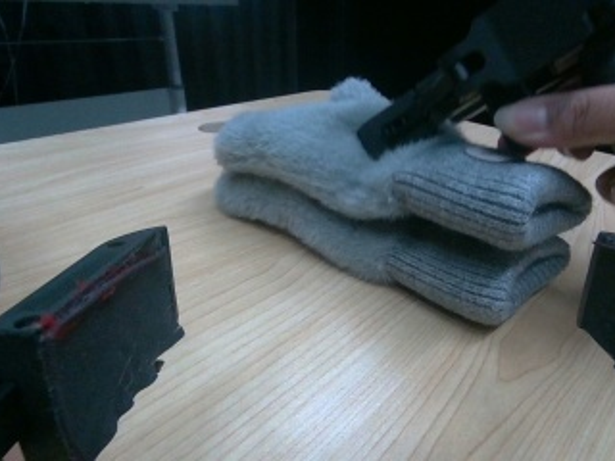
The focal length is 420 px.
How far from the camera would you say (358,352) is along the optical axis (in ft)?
0.59

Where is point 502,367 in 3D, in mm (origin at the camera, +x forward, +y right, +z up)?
(169, 82, -58)

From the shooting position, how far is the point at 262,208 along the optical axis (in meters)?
0.27

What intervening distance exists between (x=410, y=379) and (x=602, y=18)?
0.493 feet

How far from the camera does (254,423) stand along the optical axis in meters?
0.15

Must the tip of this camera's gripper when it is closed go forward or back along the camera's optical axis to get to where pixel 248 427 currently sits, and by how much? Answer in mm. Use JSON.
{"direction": "forward", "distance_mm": 36}

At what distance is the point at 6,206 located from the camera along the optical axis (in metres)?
0.30

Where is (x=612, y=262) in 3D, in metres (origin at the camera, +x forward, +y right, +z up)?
(0.077, 0.060, -0.006)

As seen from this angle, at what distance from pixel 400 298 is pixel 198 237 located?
0.13 m

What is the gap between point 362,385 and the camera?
163 mm

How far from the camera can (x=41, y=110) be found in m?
0.94

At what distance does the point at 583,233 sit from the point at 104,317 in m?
0.30

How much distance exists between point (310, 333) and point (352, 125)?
11.4 cm

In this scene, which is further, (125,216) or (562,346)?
(125,216)

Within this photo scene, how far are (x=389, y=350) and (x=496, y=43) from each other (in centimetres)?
13.2

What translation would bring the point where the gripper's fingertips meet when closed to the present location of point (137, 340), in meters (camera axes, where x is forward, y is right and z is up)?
(-0.034, -0.049, -0.013)

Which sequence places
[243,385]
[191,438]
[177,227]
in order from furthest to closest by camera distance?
[177,227] → [243,385] → [191,438]

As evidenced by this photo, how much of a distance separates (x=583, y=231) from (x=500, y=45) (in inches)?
7.14

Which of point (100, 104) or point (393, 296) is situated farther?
point (100, 104)

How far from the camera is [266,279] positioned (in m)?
0.23

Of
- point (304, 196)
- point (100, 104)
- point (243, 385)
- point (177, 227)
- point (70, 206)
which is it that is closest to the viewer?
point (243, 385)

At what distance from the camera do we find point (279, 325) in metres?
0.20

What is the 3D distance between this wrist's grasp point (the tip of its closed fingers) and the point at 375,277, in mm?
111

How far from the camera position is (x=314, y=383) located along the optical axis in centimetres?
16.5

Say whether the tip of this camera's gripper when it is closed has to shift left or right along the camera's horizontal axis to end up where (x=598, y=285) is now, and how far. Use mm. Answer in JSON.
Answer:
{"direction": "right", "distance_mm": 41}

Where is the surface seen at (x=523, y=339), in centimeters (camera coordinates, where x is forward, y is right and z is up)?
(18.3, 9.9, -5.0)

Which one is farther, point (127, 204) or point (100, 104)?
point (100, 104)
